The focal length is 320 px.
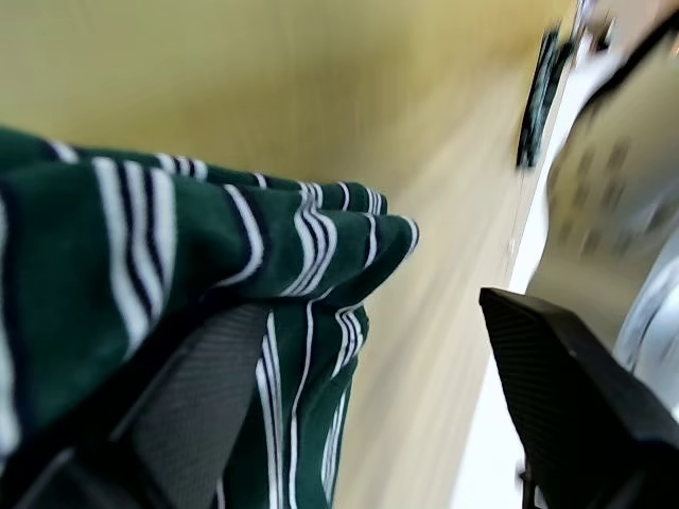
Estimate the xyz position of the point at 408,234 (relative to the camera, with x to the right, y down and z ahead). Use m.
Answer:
(0.026, -0.015, 0.128)

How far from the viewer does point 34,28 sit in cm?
6.4

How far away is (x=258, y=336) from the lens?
0.09m

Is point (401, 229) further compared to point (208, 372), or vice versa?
point (401, 229)

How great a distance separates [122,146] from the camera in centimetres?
7.9

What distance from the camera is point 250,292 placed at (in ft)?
0.26

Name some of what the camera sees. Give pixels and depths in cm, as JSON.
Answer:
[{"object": "striped cloth", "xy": [107, 245], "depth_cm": 5.7}]

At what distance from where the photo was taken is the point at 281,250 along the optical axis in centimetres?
8.1

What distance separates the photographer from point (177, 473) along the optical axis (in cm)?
5.7

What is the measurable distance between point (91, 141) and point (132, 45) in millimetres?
26

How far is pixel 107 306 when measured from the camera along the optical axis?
0.06 meters

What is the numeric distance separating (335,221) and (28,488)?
0.08 metres

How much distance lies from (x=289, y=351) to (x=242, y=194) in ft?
0.18

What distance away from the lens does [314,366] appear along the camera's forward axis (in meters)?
0.12

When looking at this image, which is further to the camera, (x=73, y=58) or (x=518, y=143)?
(x=518, y=143)

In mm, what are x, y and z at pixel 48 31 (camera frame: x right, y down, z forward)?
(-62, -51, 65)

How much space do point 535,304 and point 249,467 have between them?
9.7 cm

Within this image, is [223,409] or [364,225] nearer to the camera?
[223,409]
